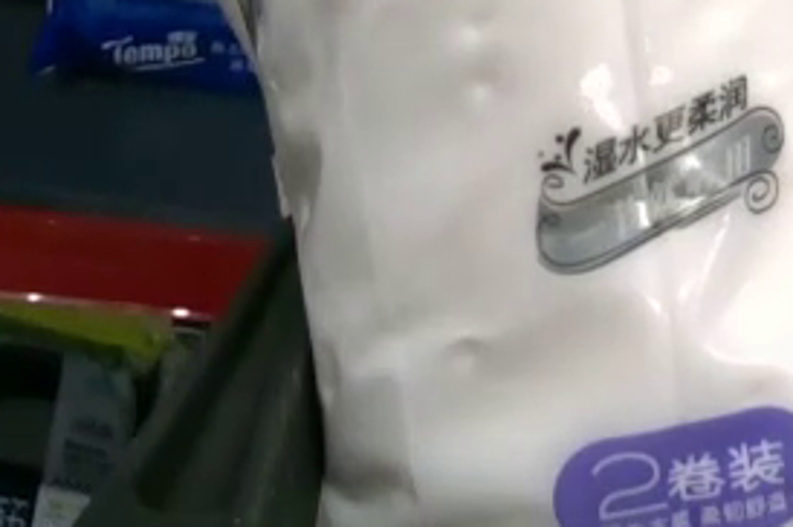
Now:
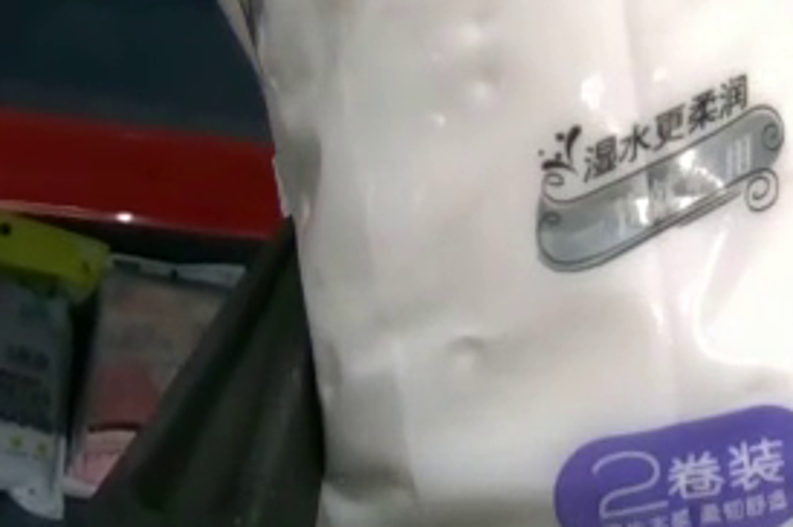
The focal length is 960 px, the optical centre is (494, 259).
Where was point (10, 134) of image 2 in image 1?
[87, 239]
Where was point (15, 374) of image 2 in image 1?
[81, 445]
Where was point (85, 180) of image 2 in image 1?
[147, 277]
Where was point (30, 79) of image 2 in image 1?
[106, 187]
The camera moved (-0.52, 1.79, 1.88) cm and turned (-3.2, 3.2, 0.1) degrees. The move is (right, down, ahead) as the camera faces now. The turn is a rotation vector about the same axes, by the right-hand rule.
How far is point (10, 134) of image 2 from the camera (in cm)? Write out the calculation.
Match in image 1: (87, 239)
Lens distortion: small
Corrected for the turn = (87, 239) rotated by (3.2, -3.2, -0.1) degrees = (21, 185)
Shift in y = 185 - 134 = 51 px
Pixels from centre = 185 - 259 = -74 px
Depth = (focal length · move down - pixels from centre · move ahead) / shift = (960 · 1.79 - (-74) · 1.88) / 51 = (1718.4 - (-139.12)) / 51 = 1857.52 / 51 = 36.4 cm
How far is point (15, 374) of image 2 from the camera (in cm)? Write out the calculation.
Match in image 1: (81, 445)
Lens distortion: small
Corrected for the turn = (81, 445) rotated by (3.2, -3.2, -0.1) degrees = (20, 395)
Shift in y = 395 - 374 = 21 px
Pixels from centre = 395 - 259 = 136 px
Depth = (focal length · move down - pixels from centre · move ahead) / shift = (960 · 1.79 - 136 · 1.88) / 21 = (1718.4 - 255.68) / 21 = 1462.72 / 21 = 69.7 cm
